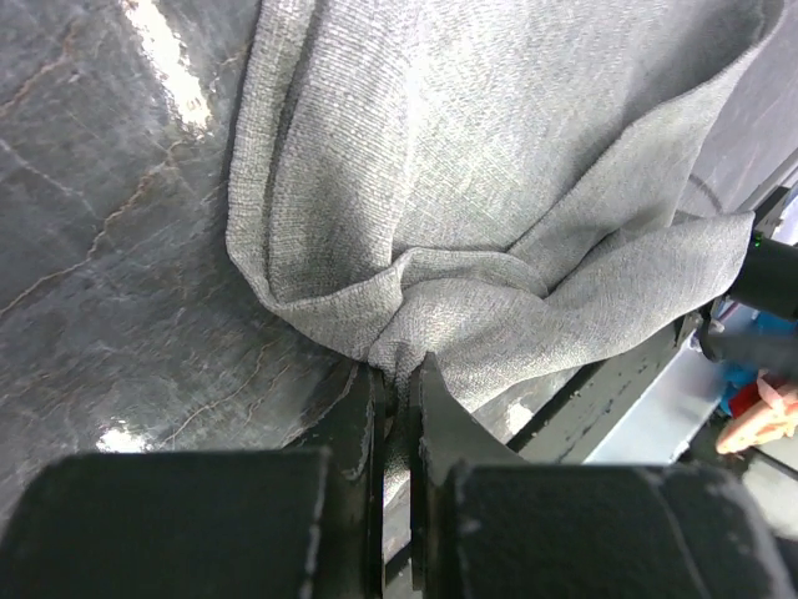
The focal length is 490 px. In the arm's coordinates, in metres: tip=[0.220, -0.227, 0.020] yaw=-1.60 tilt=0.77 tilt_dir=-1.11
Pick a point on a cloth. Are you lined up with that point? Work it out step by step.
Cloth: pixel (458, 171)
Where the gripper would land if lowered vertically: (370, 340)
Offset right in the picture: about 0.036 m
Offset up in the picture: about 0.048 m
Picture right, in the arm's axes = (cos(yaw), sin(yaw)) = (cos(-1.60), sin(-1.60)) = (-0.029, -1.000)
Picture up, in the arm's axes = (-sin(yaw), cos(yaw)) = (1.000, -0.029)
Move = offset right * picture right + offset up * picture up = 0.036 * (-0.029, -1.000) + 0.048 * (1.000, -0.029) = (0.047, -0.037) m
Goal = tip + move = (0.220, -0.227) + (0.047, -0.037) = (0.267, -0.264) m
Distance to move = sqrt(0.047^2 + (-0.037)^2) = 0.060 m
Lined up (within 0.02 m)? 0.060 >= 0.02, so no
